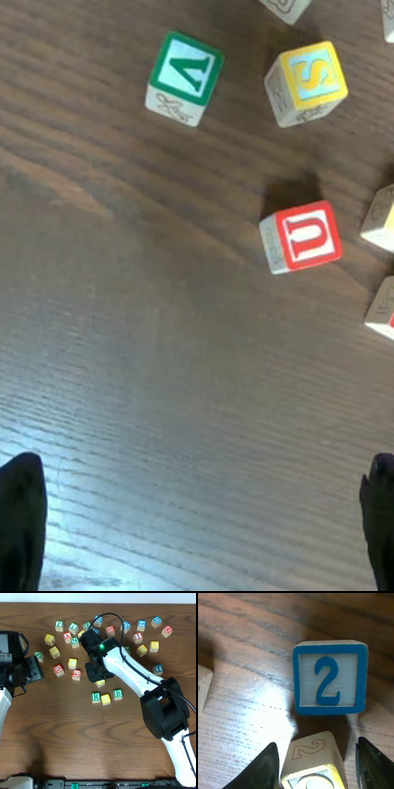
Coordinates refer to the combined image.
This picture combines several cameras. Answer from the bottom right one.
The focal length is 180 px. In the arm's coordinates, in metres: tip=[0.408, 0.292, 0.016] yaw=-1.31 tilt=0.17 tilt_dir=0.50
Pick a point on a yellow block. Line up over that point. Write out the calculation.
Yellow block: pixel (314, 759)
Where the gripper would land: (312, 754)
Error right in the picture ≈ 0.001 m
Error up in the picture ≈ 0.003 m
Picture right, in the arm's axes = (cos(yaw), sin(yaw)) = (cos(-1.31), sin(-1.31)) = (0.258, -0.966)
Picture up, in the arm's axes = (-sin(yaw), cos(yaw)) = (0.966, 0.258)
Move = error right × picture right + error up × picture up = 0.001 × (0.258, -0.966) + 0.003 × (0.966, 0.258) = (0.003, 0.000) m
New position = tip + move = (0.408, 0.292) + (0.003, 0.000) = (0.411, 0.292) m
Length of the move = √(0.003² + 0.000²) = 0.003 m
Lined up before the move (within 0.02 m)? 0.003 < 0.02, so yes
